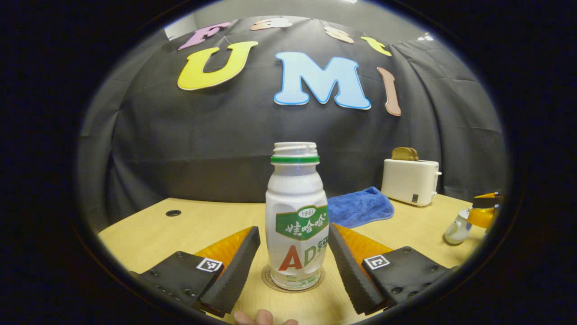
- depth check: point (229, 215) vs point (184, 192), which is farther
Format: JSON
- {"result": "point (184, 192)"}
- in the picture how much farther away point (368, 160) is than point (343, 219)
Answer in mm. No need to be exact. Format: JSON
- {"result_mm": 185}
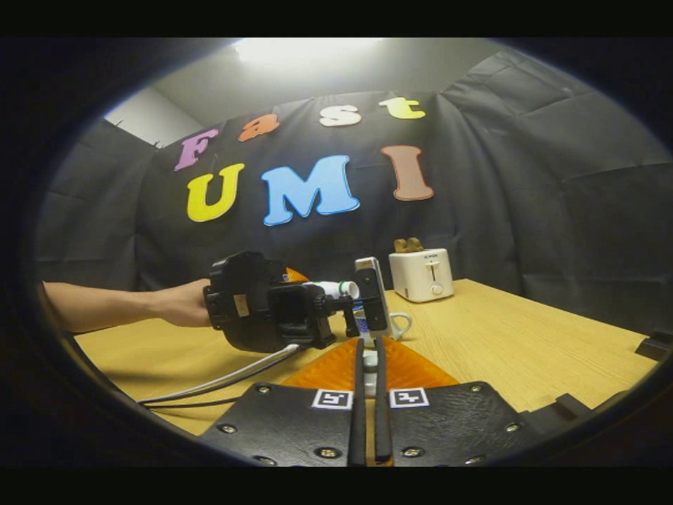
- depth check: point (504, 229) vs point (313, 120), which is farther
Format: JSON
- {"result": "point (313, 120)"}
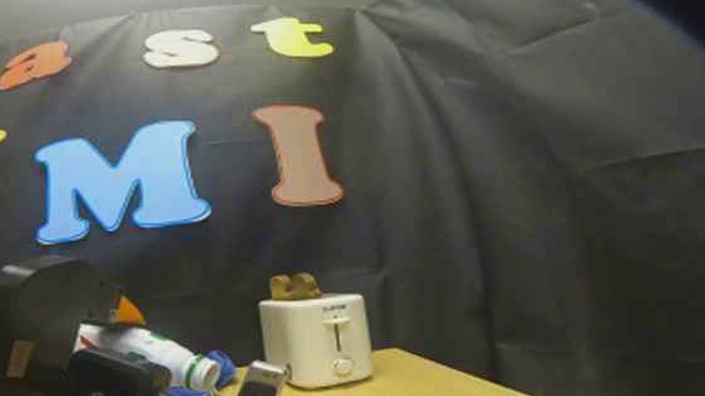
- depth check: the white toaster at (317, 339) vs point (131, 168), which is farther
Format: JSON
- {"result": "point (131, 168)"}
